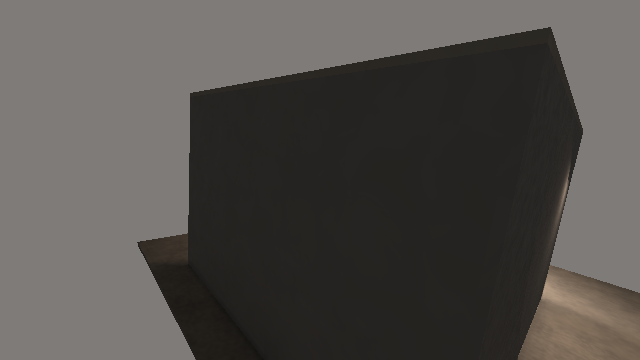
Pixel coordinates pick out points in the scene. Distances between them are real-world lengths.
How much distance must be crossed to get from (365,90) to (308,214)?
2.929 feet

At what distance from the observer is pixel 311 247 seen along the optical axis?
1.801m

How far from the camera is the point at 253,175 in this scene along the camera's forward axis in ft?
7.701

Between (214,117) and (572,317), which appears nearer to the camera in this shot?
(214,117)

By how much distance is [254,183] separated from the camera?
234.0 centimetres

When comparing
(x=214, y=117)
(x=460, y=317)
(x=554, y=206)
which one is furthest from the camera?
(x=214, y=117)

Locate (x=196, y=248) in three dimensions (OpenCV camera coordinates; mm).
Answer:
(-1699, 942, 3563)

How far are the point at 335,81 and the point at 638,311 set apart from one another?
5.569m

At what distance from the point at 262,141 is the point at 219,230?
134.6cm

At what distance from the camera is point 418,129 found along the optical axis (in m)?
1.211

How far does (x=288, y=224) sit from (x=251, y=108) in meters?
1.106

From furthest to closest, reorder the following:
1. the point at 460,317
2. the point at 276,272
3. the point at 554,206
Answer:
the point at 554,206 → the point at 276,272 → the point at 460,317

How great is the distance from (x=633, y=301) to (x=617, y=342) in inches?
65.93

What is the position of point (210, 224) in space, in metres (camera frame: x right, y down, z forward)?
(-1.333, 0.542, 3.153)

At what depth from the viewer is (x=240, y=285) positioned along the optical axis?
262.5 cm

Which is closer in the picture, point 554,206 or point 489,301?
point 489,301

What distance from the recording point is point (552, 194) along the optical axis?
2.030 m

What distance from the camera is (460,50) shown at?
1.068m

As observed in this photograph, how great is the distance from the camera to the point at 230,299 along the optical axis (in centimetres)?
281.5

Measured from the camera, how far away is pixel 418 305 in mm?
1245

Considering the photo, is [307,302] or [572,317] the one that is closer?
[307,302]

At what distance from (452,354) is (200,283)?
3.163 metres

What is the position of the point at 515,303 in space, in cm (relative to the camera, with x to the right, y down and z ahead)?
(122.8, 77.6, 162.7)
